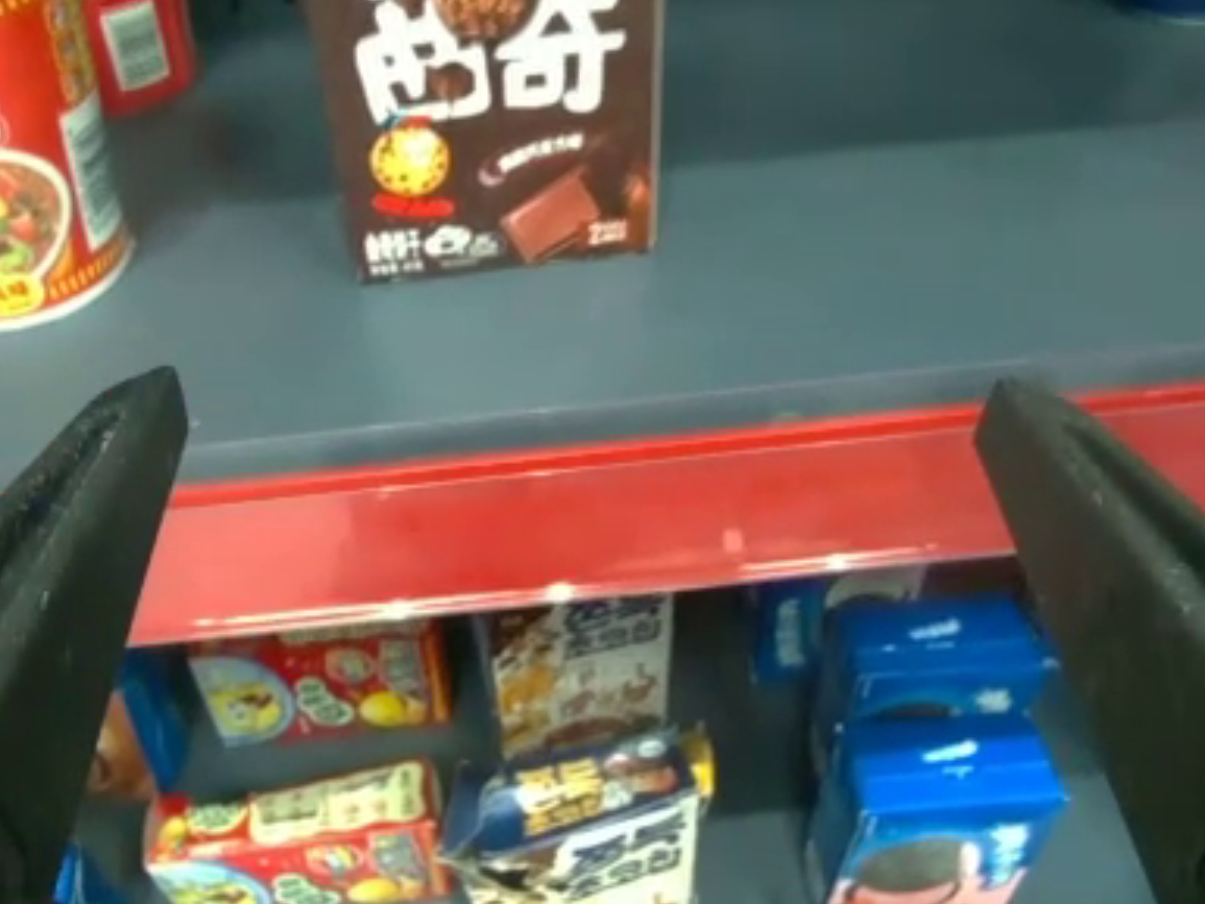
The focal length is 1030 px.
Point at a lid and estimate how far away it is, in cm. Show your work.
Location: (928, 764)
Opposite edges: (847, 768), (1047, 760)
Span in pixels = sqrt((1047 - 847)**2 + (768 - 760)**2) = 200 px
Actual span ~ 8.4 cm
Depth = focal length * actual span / span in pixels = 1030 * 8.4 / 200 = 43.3 cm
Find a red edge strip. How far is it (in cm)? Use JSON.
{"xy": [733, 505], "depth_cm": 24.3}
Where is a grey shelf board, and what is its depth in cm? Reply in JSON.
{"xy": [1006, 176], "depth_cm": 31.6}
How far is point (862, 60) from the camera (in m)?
0.381
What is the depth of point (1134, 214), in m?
0.296
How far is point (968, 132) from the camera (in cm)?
33.7
